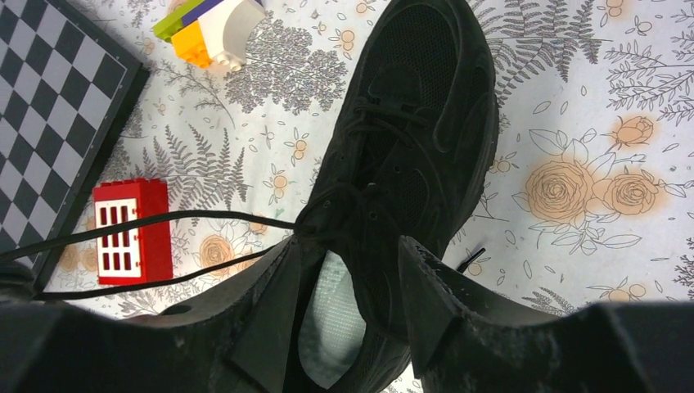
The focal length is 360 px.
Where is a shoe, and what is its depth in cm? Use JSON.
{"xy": [408, 159], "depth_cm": 19.4}
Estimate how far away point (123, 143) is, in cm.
37.4
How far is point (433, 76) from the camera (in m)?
0.199
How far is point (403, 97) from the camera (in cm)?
19.9
